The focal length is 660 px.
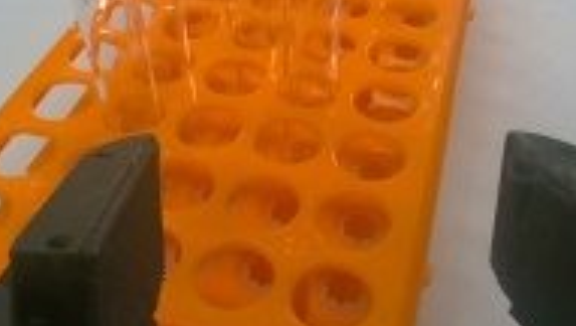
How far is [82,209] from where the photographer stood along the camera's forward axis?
0.265 ft

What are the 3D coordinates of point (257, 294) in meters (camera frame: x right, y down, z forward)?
(-0.007, 0.030, 0.151)

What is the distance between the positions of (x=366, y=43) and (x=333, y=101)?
27mm

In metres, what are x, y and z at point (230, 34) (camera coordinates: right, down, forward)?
(-0.018, -0.040, 0.209)

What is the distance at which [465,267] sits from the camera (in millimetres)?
207

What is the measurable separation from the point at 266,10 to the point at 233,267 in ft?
0.33

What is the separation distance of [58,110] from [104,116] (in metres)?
0.03

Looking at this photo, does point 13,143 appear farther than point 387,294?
Yes

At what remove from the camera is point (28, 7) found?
31.3 centimetres

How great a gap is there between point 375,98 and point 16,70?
0.17 metres

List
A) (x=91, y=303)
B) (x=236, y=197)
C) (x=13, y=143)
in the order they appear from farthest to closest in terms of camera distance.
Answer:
(x=13, y=143), (x=236, y=197), (x=91, y=303)

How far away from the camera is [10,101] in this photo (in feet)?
0.62

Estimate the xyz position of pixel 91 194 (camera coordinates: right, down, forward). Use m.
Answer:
(-0.025, 0.004, 0.085)

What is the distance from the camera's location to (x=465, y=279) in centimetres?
20.3

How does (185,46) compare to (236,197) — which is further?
(185,46)

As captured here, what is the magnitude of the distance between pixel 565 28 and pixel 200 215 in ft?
0.71

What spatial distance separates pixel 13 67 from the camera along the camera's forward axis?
0.28 m

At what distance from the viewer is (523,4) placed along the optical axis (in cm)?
31.2

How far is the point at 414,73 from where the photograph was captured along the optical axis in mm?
195

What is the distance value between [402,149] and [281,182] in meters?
0.03

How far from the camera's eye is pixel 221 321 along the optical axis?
13.8 cm

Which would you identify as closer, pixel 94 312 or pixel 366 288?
pixel 94 312

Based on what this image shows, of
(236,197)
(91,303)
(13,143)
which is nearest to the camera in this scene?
(91,303)
